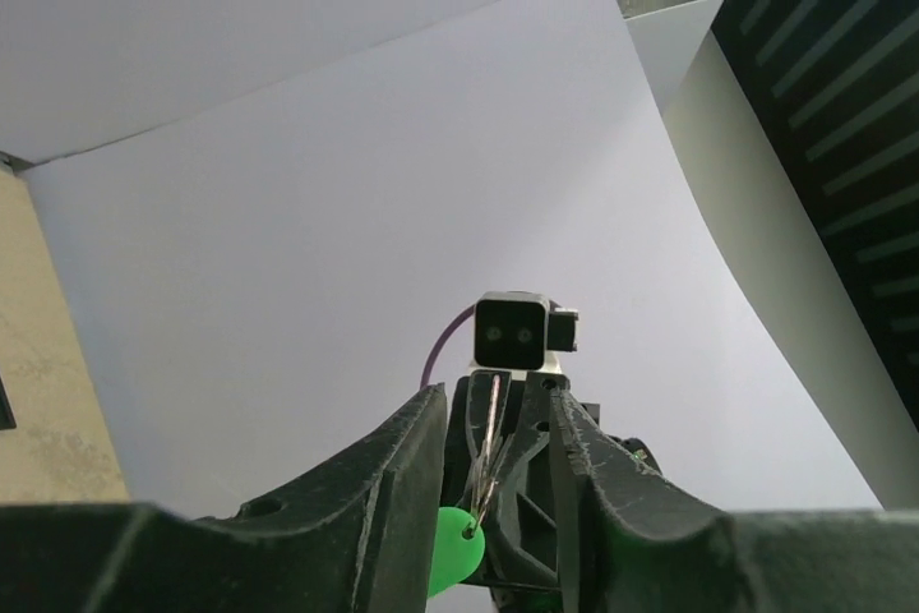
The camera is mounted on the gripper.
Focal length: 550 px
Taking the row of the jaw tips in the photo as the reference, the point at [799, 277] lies above it.
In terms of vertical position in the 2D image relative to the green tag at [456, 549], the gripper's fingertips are further up.
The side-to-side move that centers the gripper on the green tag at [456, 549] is 0.01 m to the left.
